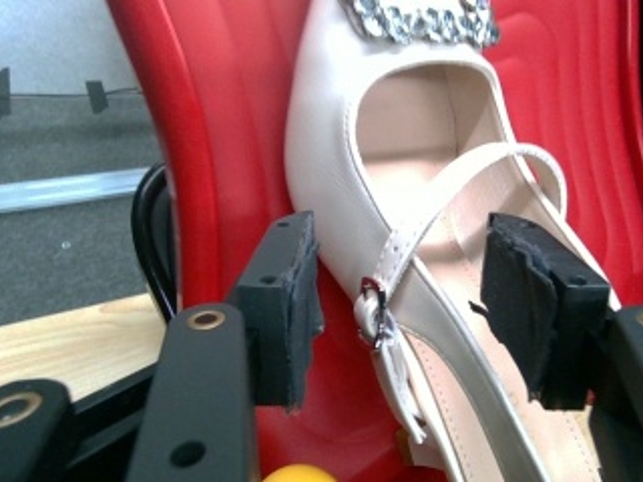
Which would the camera see as farther away: the spot at (209, 223) or the spot at (69, 225)? Answer in JSON.
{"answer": "spot at (69, 225)"}
I need to know: is the spot at (97, 145) nearer the camera than the spot at (509, 304) is? Answer in JSON.
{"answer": false}
Where along the depth axis is the spot at (537, 276), counting from the camera (cm)? Answer in JSON.
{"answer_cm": 7.9}
Looking at this photo, is the spot at (179, 181) or the spot at (587, 231) farther from where the picture was taken? Answer in JSON.
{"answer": "spot at (587, 231)"}
Any idea how far the spot at (69, 225) is from the spot at (97, 145) (cm)? Answer in JSON.
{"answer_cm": 29.5}
Distance of the spot at (179, 181) relative to the spot at (537, 276) (cm)? Answer in JSON.
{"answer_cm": 10.9}
Using depth, how far is the spot at (209, 223) from the spot at (509, 304) (cm)? Answer in JSON.
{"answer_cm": 9.5}
